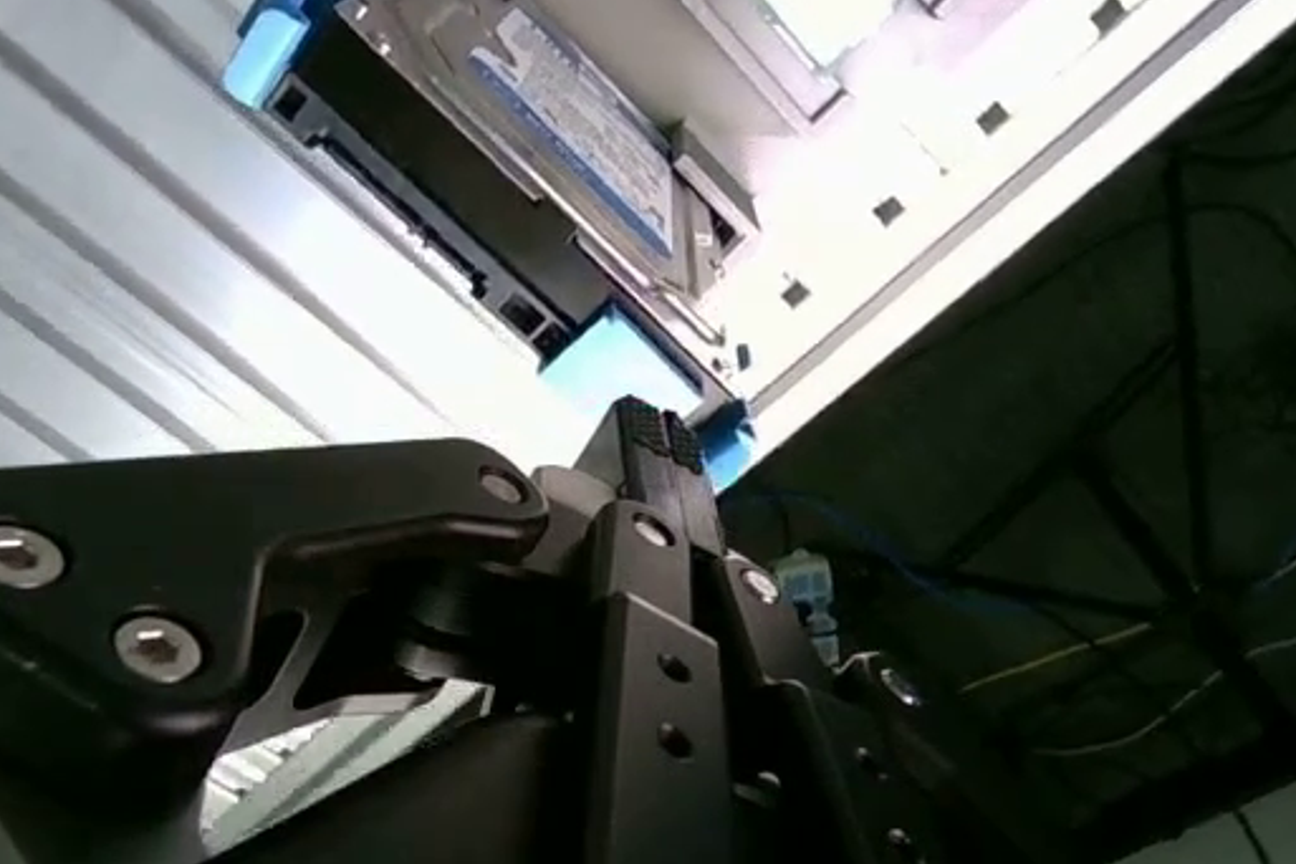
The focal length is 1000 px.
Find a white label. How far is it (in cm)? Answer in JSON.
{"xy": [607, 142], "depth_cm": 24.0}
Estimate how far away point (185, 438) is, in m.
0.389
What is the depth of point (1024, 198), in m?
0.321
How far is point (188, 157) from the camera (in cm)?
33.0
